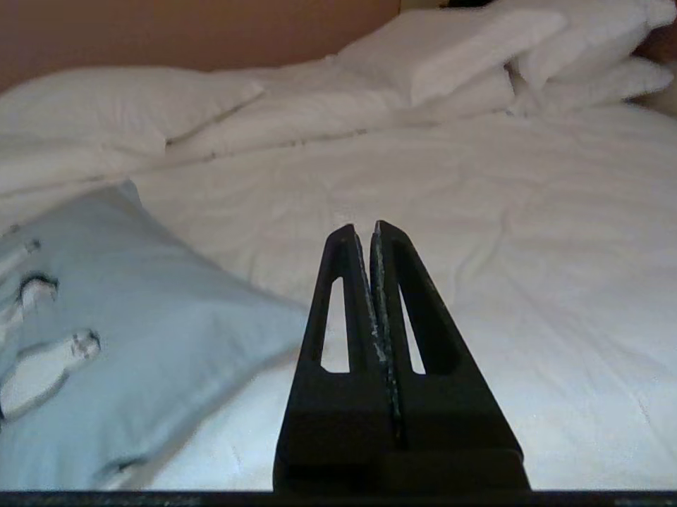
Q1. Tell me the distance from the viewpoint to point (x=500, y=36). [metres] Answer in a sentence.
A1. The camera is 1.2 m from point (x=500, y=36).

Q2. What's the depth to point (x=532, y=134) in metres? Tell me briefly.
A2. Maybe 1.2 m.

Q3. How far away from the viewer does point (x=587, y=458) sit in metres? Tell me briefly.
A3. About 0.5 m.

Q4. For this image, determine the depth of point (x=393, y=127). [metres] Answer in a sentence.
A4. It's about 1.3 m away.

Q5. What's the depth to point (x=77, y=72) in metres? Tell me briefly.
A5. Somewhere near 1.3 m.

